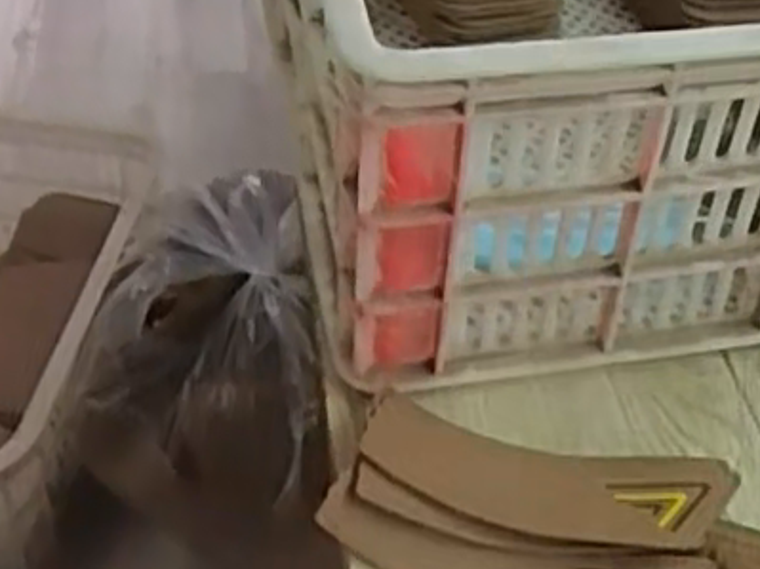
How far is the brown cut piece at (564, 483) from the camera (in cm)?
49.2
